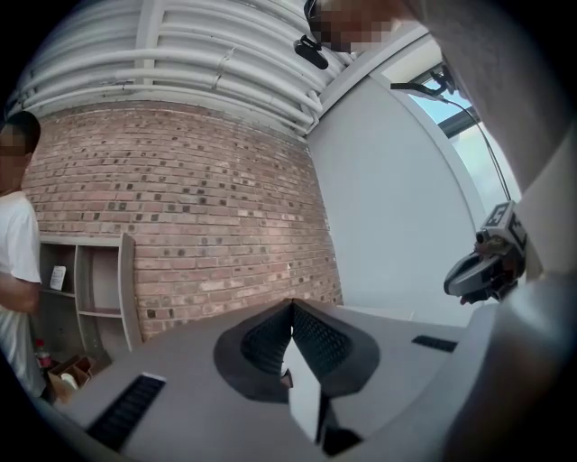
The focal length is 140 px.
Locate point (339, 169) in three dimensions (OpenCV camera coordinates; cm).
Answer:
(49.2, -62.0, 122.9)

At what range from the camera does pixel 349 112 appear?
110.6cm

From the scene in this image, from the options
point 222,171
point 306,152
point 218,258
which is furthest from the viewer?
point 306,152

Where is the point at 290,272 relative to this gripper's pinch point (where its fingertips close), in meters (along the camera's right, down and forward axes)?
(0.001, 0.221, 0.797)

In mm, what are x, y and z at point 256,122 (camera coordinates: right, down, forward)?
(-344, -1146, 1175)

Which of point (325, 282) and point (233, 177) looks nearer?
point (233, 177)

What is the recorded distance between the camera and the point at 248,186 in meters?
0.91

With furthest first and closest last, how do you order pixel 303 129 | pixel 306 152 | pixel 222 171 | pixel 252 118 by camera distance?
pixel 306 152, pixel 303 129, pixel 252 118, pixel 222 171

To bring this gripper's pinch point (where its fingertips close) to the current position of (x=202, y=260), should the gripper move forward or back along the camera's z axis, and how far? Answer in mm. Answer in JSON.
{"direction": "forward", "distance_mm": 517}

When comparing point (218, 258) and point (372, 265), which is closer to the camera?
point (218, 258)

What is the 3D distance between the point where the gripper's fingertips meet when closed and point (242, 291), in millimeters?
703

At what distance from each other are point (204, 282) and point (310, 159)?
62.10 inches

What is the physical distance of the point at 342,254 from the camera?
3.862ft

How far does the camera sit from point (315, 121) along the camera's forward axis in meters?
1.22

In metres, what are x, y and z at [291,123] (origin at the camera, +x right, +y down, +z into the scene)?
(0.023, -1.153, 1.217)

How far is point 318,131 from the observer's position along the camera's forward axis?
1.44 m

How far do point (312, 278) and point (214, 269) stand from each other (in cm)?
68.6

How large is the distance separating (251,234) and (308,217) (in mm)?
536

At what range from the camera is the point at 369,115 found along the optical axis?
3.089 ft

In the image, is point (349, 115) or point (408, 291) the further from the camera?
point (349, 115)

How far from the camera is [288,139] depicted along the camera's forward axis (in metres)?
1.37

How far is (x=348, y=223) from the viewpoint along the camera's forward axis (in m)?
1.15

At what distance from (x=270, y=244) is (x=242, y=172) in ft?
1.83

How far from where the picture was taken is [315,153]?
1.47 meters

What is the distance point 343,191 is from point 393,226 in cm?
53.8

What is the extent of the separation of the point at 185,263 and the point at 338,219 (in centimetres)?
121.0

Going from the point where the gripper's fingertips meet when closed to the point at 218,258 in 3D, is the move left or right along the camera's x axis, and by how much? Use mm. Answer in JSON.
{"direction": "left", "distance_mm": 389}
